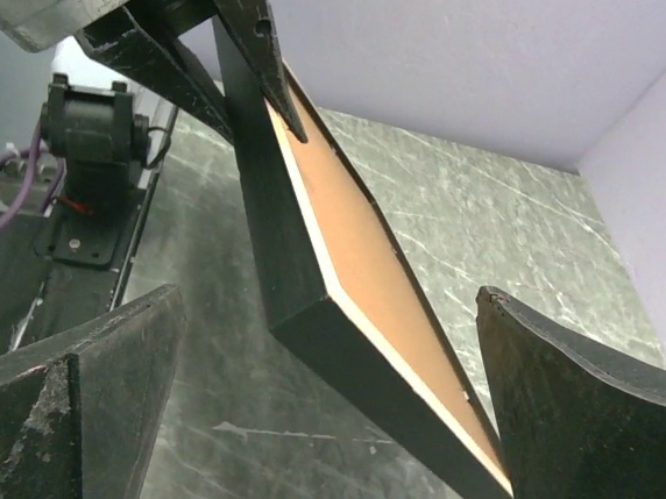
**Looking at this photo, is the spot at 239,389 or the spot at 472,377 farther from where the picture was taken? Answer in JSON.**
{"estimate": "spot at 472,377"}

**If I'm looking through this camera, how far away is the spot at 167,271, in inches? Roughly is fine. Answer in JSON.**
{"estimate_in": 21}

**What distance separates the spot at 91,219 from the camera, in inches? Roughly is fine. Answer in JSON.**
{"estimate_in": 21}

**Which is the more distant of the spot at 264,382 and the spot at 44,355? Answer in JSON.**
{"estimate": "spot at 264,382"}

**What distance separates the spot at 508,12 from the camera, in inches? Roughly is fine. Answer in JSON.**
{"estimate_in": 28}

